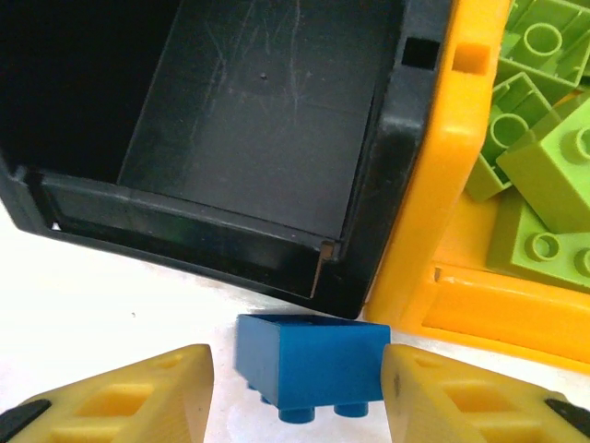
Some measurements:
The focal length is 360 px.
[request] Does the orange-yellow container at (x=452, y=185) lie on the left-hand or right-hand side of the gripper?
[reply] right
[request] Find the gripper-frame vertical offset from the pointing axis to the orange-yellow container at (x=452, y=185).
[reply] 48 mm up
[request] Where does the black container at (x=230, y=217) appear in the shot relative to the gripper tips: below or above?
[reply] above
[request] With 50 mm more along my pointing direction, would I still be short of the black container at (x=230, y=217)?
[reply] no
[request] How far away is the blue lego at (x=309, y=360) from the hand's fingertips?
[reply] ~3 mm
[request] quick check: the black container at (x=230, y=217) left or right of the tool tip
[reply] left
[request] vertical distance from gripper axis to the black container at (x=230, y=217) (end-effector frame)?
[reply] 29 mm up
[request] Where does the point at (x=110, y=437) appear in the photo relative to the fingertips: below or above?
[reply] below
